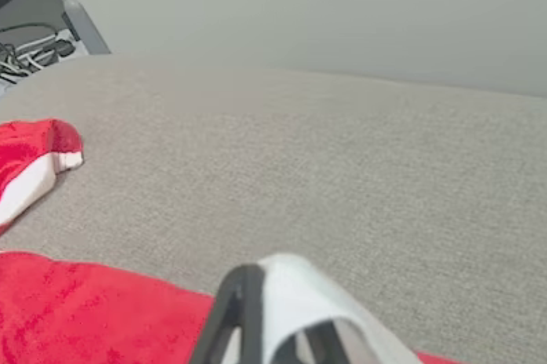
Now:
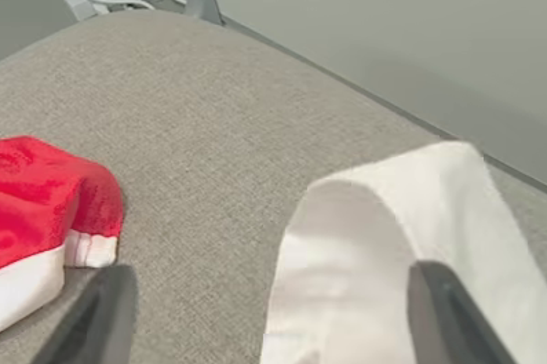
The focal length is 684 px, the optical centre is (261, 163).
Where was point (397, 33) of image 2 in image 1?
[254, 28]
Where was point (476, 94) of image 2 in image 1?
[318, 50]
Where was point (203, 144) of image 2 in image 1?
[127, 100]
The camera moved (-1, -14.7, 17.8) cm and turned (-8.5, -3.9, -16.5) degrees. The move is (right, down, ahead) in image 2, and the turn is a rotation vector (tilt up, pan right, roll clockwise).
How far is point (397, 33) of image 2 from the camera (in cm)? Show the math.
In image 1: (254, 28)
Lens distortion: small
With the camera's turn undone = (254, 28) rotated by (8.5, 3.9, 16.5) degrees = (356, -70)
Parallax in y = -70 − 33 = -103 px
Pixels from centre = -70 − 163 = -233 px
Depth = (focal length × move down − pixels from centre × move ahead) ÷ parallax = (684 × (-14.7) − (-233) × 17.8) ÷ (-103) = (-10054.8 − (-4147.4)) ÷ (-103) = -5907.4 ÷ (-103) = 57.4 cm
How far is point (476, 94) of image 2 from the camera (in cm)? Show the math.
In image 1: (318, 50)
Lens distortion: small
With the camera's turn undone = (318, 50) rotated by (8.5, 3.9, 16.5) degrees = (414, -29)
Parallax in y = -29 − 94 = -123 px
Pixels from centre = -29 − 163 = -192 px
Depth = (focal length × move down − pixels from centre × move ahead) ÷ parallax = (684 × (-14.7) − (-192) × 17.8) ÷ (-123) = (-10054.8 − (-3417.6)) ÷ (-123) = -6637.2 ÷ (-123) = 54.0 cm
